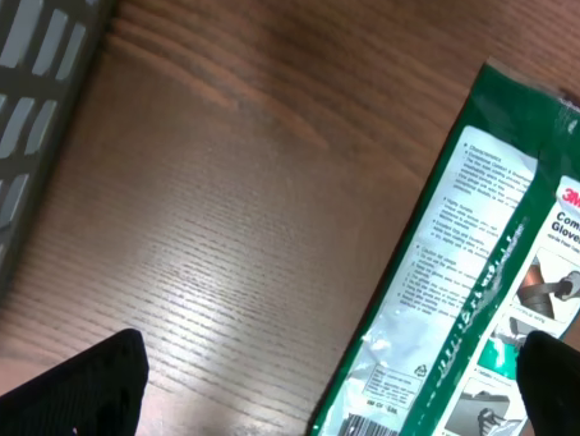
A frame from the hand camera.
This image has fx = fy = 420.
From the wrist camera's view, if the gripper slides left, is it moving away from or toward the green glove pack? Away from.
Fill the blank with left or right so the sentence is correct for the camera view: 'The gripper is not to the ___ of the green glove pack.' Right.
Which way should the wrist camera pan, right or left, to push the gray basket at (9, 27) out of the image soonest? Right.
